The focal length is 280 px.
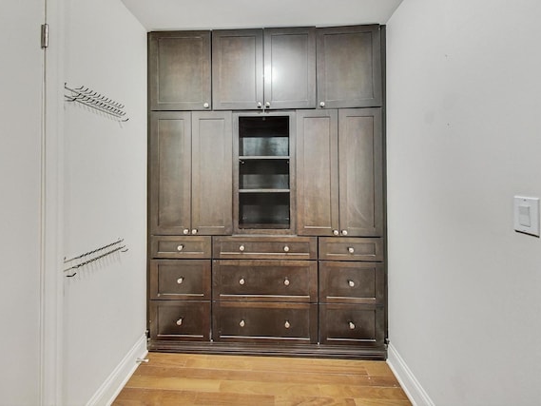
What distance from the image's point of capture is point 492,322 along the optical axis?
1.16m

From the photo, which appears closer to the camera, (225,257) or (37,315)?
(37,315)

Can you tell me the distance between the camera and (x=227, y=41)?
229 centimetres

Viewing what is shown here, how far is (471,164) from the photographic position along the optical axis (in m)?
1.28

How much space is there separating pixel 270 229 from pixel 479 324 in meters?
1.44

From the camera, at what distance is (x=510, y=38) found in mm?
1042

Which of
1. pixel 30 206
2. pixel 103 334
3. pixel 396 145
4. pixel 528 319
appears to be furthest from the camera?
pixel 396 145

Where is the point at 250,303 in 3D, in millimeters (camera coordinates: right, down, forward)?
(-165, 822, 2311)

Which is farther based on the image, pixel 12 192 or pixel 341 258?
pixel 341 258

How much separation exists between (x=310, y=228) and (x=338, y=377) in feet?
3.56

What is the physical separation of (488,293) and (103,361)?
2.07 metres

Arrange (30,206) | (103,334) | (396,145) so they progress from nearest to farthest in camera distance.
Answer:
(30,206) < (103,334) < (396,145)

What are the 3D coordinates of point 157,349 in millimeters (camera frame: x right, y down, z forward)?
(-931, 1202, 2304)

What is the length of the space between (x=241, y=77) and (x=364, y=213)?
147cm

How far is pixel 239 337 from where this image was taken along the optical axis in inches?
90.9

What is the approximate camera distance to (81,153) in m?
1.52

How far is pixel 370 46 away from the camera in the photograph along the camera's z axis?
2249 mm

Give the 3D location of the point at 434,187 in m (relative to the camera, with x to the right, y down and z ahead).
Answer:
(0.90, -0.08, 1.59)

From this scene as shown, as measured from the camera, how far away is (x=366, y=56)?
7.38 feet

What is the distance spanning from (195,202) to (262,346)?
130cm

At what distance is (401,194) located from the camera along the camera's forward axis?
201 cm

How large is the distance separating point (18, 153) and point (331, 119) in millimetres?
1948

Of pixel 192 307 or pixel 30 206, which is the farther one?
pixel 192 307
